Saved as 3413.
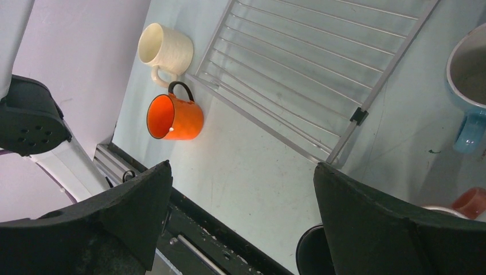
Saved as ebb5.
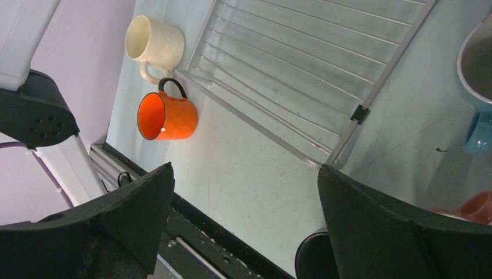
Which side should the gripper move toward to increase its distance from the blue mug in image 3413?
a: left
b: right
a

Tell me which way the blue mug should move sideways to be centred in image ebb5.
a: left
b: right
a

